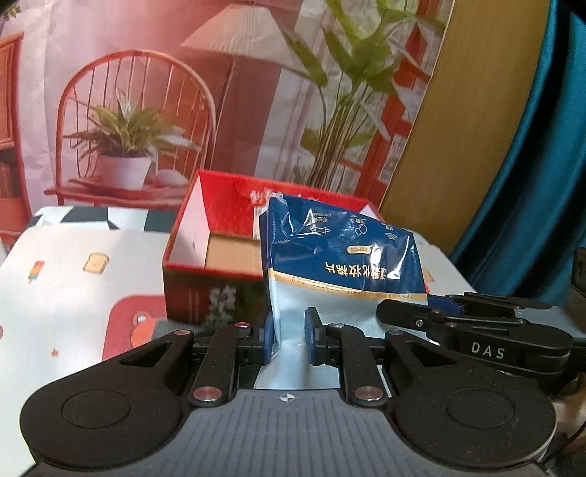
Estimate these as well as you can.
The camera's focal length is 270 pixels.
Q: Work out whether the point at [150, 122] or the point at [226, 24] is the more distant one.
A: point at [150, 122]
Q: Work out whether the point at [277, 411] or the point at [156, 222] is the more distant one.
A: point at [156, 222]
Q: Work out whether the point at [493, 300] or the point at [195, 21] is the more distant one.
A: point at [195, 21]
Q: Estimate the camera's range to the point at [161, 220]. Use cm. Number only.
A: 49.7
